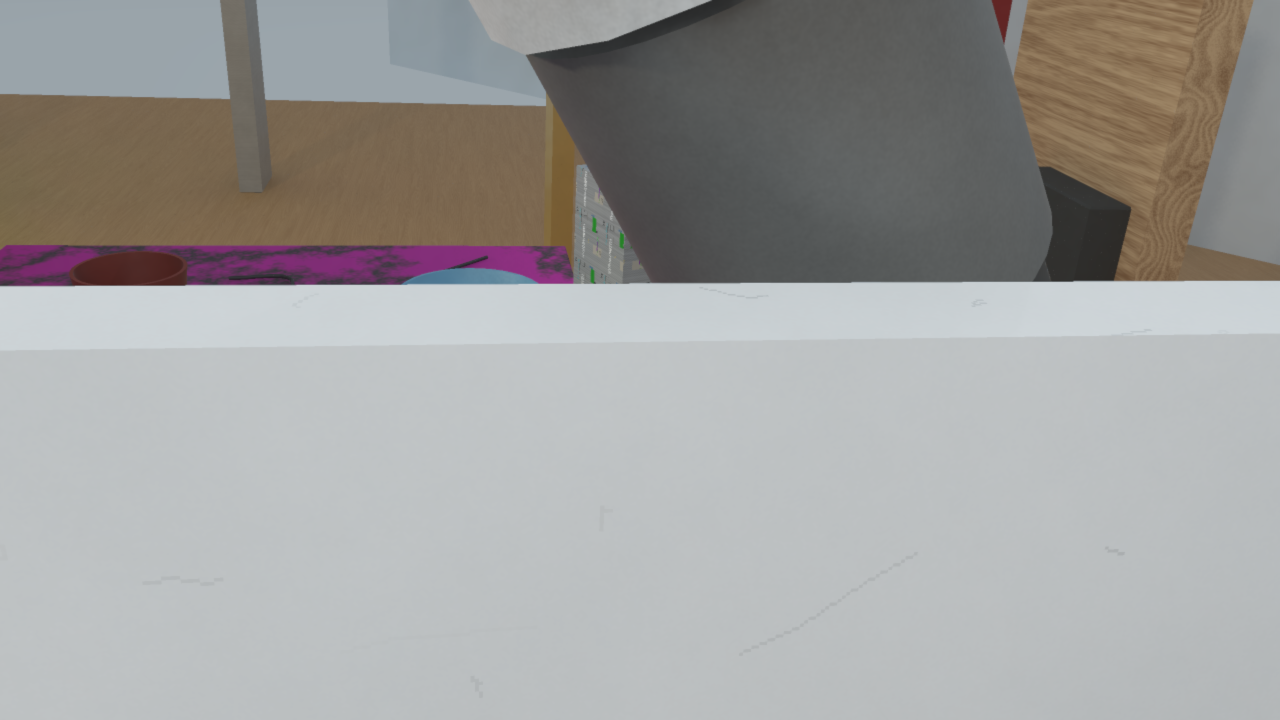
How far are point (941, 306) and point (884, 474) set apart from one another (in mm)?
24

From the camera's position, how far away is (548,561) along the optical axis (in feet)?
0.456

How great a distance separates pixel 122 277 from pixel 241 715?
2.978ft

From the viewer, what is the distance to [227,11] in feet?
11.356

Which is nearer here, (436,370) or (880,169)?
(436,370)

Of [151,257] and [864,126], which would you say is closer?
[864,126]

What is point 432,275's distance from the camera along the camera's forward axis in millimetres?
1136

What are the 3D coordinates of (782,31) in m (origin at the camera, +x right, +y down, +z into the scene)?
(0.019, -0.045, 0.146)

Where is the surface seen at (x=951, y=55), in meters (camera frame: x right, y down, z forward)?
(0.046, -0.045, 0.159)

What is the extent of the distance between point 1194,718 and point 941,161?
3.82 inches

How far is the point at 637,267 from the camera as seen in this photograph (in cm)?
98.2

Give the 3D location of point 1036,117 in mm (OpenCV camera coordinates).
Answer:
(797, -488, 2154)

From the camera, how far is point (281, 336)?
124 mm

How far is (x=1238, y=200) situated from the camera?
3.592 m

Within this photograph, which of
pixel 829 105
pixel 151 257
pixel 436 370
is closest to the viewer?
pixel 436 370

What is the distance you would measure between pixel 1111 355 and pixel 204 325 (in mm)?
113

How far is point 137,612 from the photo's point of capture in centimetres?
13.3

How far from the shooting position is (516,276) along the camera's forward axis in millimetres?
1144

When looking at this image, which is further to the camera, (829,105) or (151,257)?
(151,257)

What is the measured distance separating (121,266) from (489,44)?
502.0 cm

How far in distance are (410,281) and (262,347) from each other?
101.3 centimetres

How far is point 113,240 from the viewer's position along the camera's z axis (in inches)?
125.35

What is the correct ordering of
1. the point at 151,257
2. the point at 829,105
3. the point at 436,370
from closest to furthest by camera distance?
the point at 436,370 < the point at 829,105 < the point at 151,257
